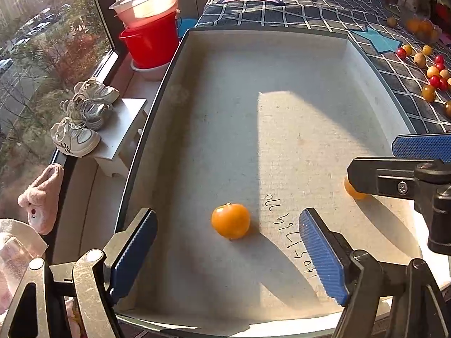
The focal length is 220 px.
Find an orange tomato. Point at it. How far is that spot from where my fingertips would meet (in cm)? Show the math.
Where the fingertips would meet: pixel (227, 209), depth ≈ 13.1 cm
Orange tomato: pixel (230, 219), depth ≈ 11.8 cm
Ahead = object depth − fingertip depth = 11.8 − 13.1 = -1.3 cm
Right of the fingertips ≈ 0.2 cm
Down from the fingertips ≈ 0.3 cm
Distance = √(ahead² + right² + down²) = √((-1.3)² + 0.2² + 0.3²) = 1.3 cm
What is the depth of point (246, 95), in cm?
20.6
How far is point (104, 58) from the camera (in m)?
1.073
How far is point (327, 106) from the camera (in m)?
0.193
